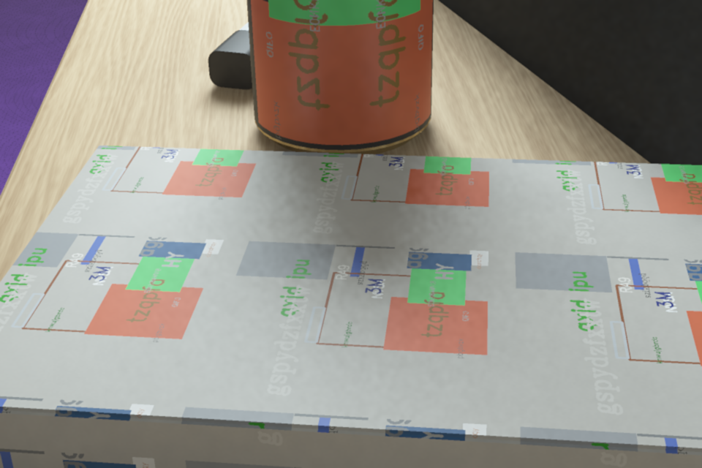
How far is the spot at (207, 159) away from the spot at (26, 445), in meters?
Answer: around 0.126 meters
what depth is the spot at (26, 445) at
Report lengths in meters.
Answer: around 0.244 meters
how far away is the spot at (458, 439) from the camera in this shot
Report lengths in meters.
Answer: around 0.229 meters
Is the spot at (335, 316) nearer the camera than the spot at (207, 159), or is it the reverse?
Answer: the spot at (335, 316)
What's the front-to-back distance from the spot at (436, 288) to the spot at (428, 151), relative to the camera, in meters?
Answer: around 0.117 meters
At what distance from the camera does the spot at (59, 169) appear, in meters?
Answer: around 0.387 meters
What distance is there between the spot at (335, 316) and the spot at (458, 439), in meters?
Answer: around 0.052 meters
